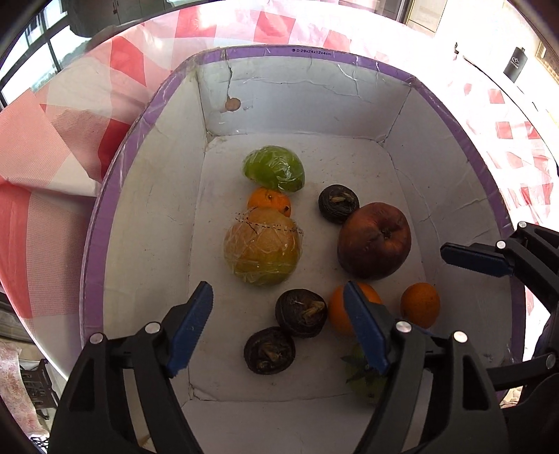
Looking at this photo, what's the depth of the brown apple, in m?
=> approximately 0.145 m
I'm trying to figure out if the box or the dark round fruit located at (301, 313) is closer to the camera. Which?
=> the box
In the real world, how long is the wrapped green fruit located at (274, 168), in m?
=> approximately 0.057 m
distance from the dark round fruit located at (301, 313) to the wrapped yellow fruit located at (262, 246), in m?
=> approximately 0.057 m
Could you tell me how far apart the box located at (105, 196) and the small orange located at (269, 201) really are, in m?
=> approximately 0.125 m
Judging by the image, how wide do you think the wrapped yellow fruit located at (262, 246) is, in m?
=> approximately 0.057 m
